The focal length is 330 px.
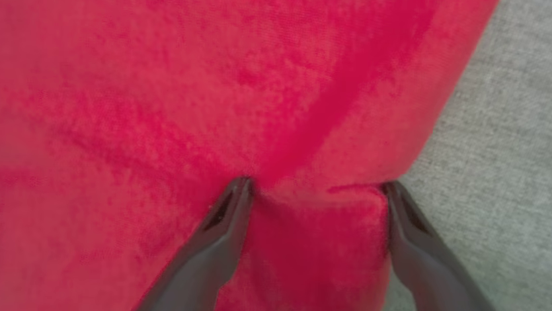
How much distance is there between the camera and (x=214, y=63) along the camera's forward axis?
98mm

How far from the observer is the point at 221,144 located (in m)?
0.103

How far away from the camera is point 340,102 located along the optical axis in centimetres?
8.8

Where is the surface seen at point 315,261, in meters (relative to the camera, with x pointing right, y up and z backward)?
(0.012, -0.032, -0.098)

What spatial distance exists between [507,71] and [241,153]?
7.7 centimetres

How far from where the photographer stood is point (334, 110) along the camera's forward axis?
8.9 centimetres

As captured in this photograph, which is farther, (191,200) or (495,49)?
(191,200)

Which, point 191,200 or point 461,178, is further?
point 191,200

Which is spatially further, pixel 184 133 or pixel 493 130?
pixel 184 133

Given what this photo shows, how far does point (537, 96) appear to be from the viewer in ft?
0.254

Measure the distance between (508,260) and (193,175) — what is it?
0.322 ft

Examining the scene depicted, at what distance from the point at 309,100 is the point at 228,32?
0.102 ft

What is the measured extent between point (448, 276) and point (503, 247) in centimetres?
3.4

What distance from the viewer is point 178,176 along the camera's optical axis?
0.108 m

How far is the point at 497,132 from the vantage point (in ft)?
0.269

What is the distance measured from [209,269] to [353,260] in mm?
43

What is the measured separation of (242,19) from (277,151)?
39 millimetres

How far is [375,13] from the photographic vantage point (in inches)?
3.25

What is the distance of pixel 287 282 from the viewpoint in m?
0.103

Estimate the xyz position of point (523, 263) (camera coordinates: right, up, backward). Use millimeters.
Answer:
(71, -31, -86)

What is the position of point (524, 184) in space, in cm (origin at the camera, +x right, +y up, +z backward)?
(6.7, -0.8, -8.2)
